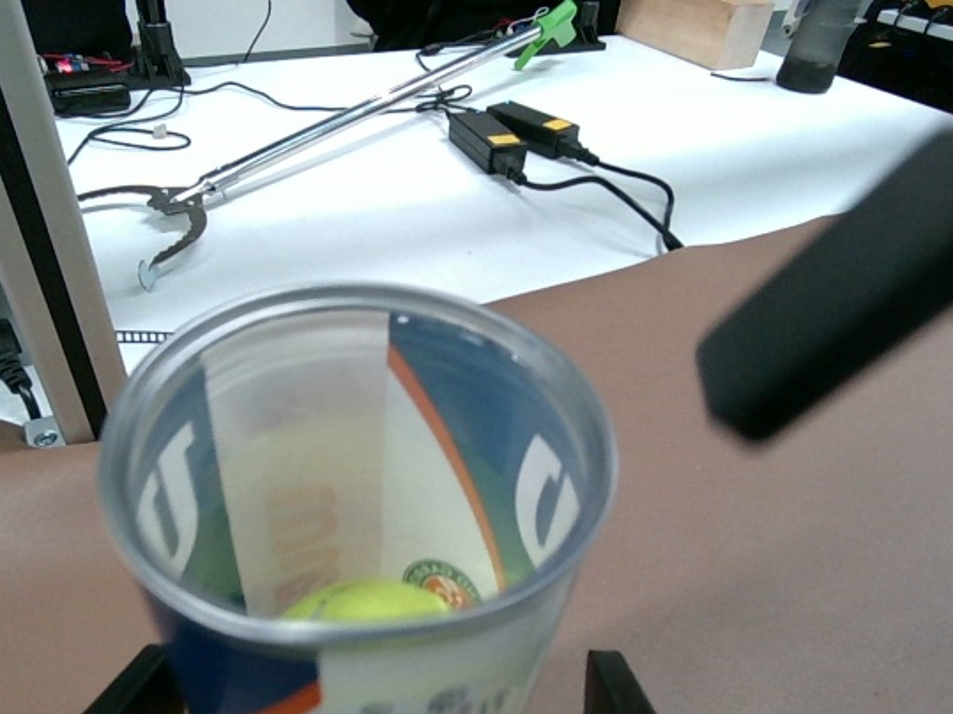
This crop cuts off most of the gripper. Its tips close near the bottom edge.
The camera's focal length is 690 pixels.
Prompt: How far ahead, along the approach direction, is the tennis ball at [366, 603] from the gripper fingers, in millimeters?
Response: To be level with the tennis ball at [366, 603], the gripper must still advance 14 mm.

